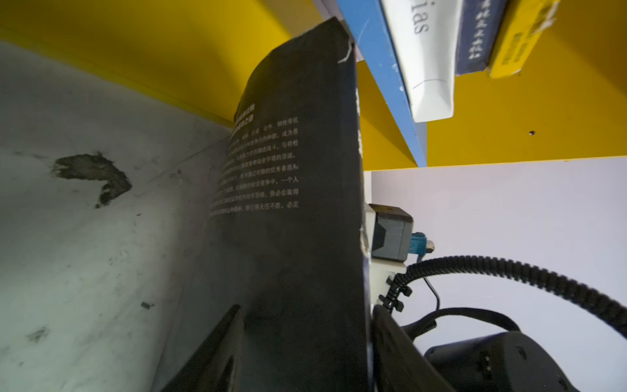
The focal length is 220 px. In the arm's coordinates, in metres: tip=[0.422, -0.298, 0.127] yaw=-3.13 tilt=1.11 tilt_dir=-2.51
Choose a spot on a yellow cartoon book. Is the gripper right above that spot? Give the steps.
Yellow cartoon book: pixel (530, 15)
Going straight down, the gripper lands at: (167, 281)
Offset right in the picture: about 0.009 m
Offset up in the picture: about 0.102 m
Picture right, in the arm's axes = (cos(yaw), sin(yaw)) = (cos(-3.13), sin(-3.13)) = (-1.000, -0.012)
Picture up, in the arm's axes = (-sin(yaw), cos(yaw)) = (0.012, -1.000)
Move = offset right * picture right + offset up * picture up = 0.009 * (-1.000, -0.012) + 0.102 * (0.012, -1.000) = (-0.008, -0.102) m
Target = tip + move = (0.422, -0.298) + (-0.008, -0.102) = (0.414, -0.400) m
Distance to move = sqrt((-0.008)^2 + (-0.102)^2) = 0.102 m
Lined up (within 0.02 m)? 0.102 >= 0.02, so no
